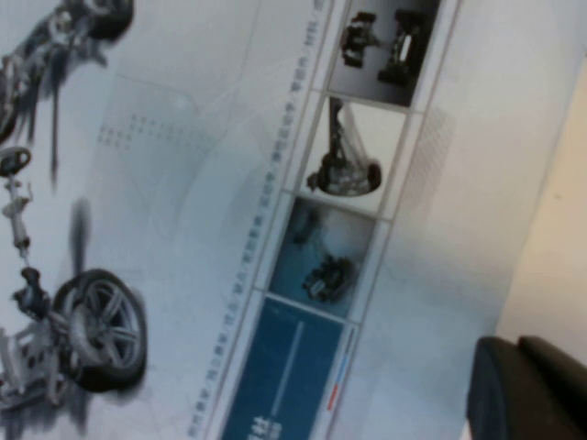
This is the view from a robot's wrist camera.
Q: Looking at this photo, what's the depth of point <577, 390>?
A: Around 9.3 centimeters
Q: If I'm looking through this camera, how far away is point <584, 213>?
A: Around 13.3 centimeters
Q: Please tell me the depth of point <501, 360> as seen from the camera.
A: Around 10.3 centimeters
Q: Guess how far point <492, 398> is from the lens.
A: Around 10.1 centimeters
Q: Looking at this photo, what's the depth of point <488, 403>?
A: Around 10.3 centimeters
Q: What's the length of the vector from point <577, 390> to point <492, 398>?
A: Around 1.4 centimeters
Q: Point <584, 213> and point <488, 403>: distance?
A: Around 5.7 centimeters
